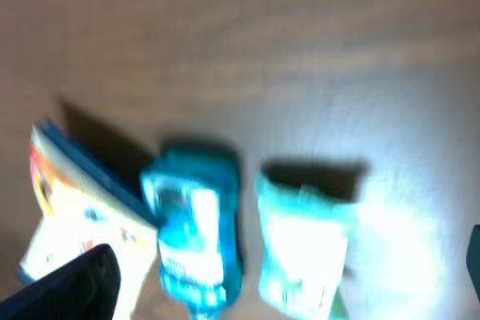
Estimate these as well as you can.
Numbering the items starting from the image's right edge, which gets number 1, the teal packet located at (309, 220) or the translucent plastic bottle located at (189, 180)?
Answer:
The teal packet
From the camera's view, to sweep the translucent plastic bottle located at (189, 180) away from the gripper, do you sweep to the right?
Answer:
No
